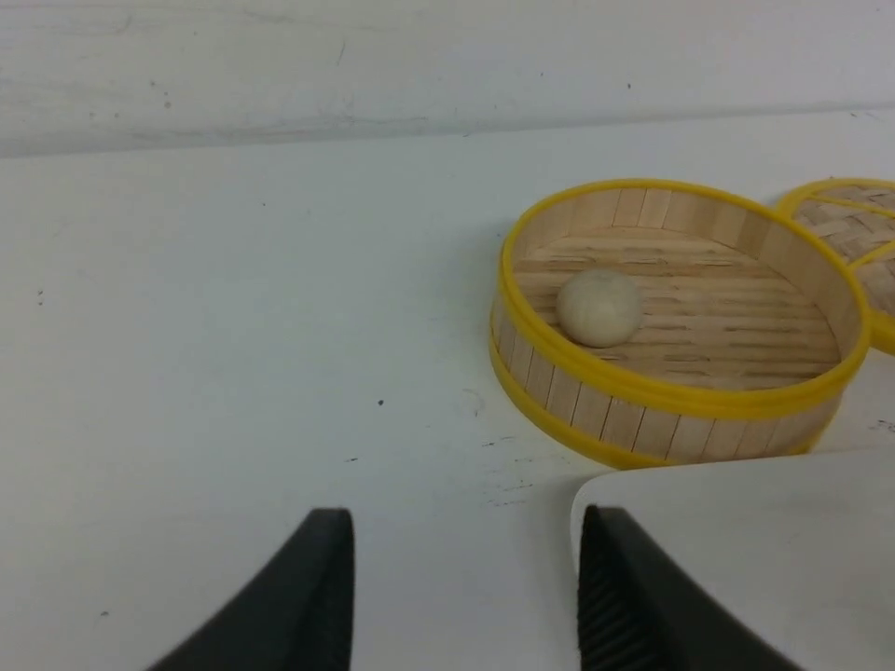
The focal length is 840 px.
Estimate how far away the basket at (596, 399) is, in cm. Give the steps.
Real size ≈ 22.4 cm
Opposite edges: (491, 323), (870, 323)
Apparent size = 870 − 491 = 379 px
Depth = focal length × real size / apparent size = 840 × 22.4 / 379 = 49.6 cm
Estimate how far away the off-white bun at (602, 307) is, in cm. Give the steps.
Real size ≈ 5.1 cm
Opposite edges: (556, 313), (640, 303)
Apparent size = √((640 − 556)² + (313 − 303)²) = 85 px
Depth = focal length × real size / apparent size = 840 × 5.1 / 85 = 50.4 cm
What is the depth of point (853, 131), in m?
0.820
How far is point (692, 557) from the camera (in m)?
0.437
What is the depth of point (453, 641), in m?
0.400
